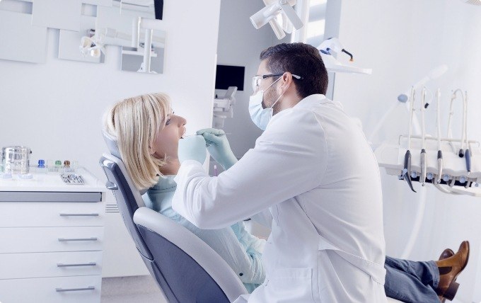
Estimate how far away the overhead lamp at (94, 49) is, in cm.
294.1
